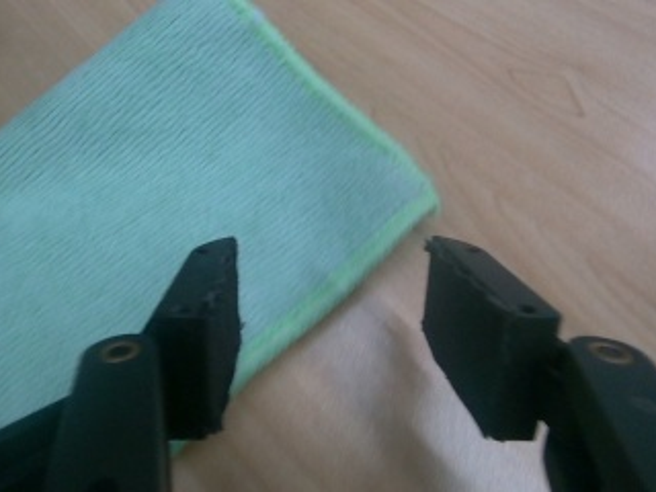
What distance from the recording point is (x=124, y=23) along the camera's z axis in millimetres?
184

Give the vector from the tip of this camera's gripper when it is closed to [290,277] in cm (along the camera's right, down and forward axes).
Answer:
(-1.2, 0.3, 2.2)

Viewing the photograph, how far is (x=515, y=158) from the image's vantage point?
6.20 inches

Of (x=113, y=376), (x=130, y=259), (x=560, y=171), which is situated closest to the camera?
(x=113, y=376)

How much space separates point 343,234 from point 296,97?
0.06 m

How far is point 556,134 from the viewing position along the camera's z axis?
16.2 cm

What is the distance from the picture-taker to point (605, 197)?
0.15 metres

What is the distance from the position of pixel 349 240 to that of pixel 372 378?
41 mm

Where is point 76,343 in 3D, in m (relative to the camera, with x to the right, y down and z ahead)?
(-0.070, 0.027, 0.119)

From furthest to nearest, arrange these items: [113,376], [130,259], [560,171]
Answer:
[560,171], [130,259], [113,376]

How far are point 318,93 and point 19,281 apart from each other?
0.12 metres

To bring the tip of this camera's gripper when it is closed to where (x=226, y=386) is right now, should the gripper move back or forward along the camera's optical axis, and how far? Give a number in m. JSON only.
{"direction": "back", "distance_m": 0.032}

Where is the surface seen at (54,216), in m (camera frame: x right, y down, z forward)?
(-0.090, -0.010, 0.140)

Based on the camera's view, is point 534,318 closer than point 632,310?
Yes

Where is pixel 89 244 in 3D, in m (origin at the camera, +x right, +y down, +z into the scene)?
(-0.076, 0.000, 0.137)

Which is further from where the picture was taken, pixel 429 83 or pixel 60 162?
pixel 429 83

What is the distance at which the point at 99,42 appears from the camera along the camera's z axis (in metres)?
0.18

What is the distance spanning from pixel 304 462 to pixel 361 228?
0.07 metres

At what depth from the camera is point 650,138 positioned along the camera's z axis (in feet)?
0.53

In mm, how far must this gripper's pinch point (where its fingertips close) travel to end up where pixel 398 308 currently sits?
32

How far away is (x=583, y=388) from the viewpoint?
0.208 ft

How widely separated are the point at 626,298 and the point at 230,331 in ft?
0.39

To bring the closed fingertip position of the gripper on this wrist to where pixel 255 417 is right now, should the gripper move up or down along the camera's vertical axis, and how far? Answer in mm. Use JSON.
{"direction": "down", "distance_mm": 40}

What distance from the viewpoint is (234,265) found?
91 millimetres

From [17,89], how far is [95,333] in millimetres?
116

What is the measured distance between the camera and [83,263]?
0.440 feet
